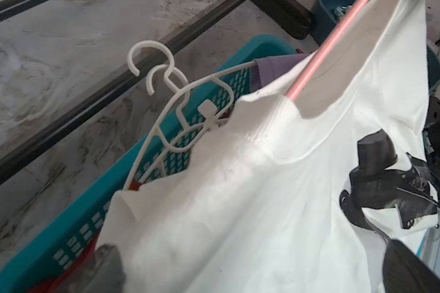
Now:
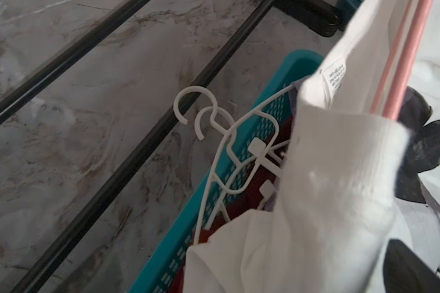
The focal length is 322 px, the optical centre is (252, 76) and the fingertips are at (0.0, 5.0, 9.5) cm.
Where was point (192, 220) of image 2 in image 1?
[124, 172]
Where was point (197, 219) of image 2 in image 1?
[130, 171]
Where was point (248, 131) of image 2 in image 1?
[202, 98]
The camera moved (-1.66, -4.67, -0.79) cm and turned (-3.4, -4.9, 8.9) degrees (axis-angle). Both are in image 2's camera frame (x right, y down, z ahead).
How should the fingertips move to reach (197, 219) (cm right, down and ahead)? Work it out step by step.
In image 1: (130, 171)
Lens distortion: small, but non-square pixels can throw off triangulation
Depth ~ 26.3 cm
Right of the camera ~ -4.4 cm
Down from the camera ~ 10.9 cm
From the fingertips = (right, down, depth) - fingertips = (-4.4, 10.9, 26.3) - (0.0, 5.0, 9.5) = (-4.4, 5.9, 16.8) cm
Is that point where the fingertips would close? no
